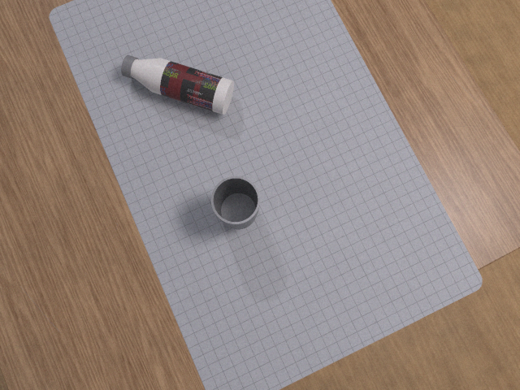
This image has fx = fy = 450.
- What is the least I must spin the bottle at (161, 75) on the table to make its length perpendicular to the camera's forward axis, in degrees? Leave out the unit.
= 18
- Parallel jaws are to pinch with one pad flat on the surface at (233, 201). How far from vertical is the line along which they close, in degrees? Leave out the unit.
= 0
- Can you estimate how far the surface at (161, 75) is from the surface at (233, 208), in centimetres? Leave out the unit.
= 20.3
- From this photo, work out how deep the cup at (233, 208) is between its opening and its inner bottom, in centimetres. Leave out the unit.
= 8.1
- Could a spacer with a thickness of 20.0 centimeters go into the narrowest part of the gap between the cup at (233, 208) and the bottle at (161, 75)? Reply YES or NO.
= NO.
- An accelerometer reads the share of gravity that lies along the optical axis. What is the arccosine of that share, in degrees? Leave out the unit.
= 10
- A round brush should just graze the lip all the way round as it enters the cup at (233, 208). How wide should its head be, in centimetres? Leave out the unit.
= 5.3
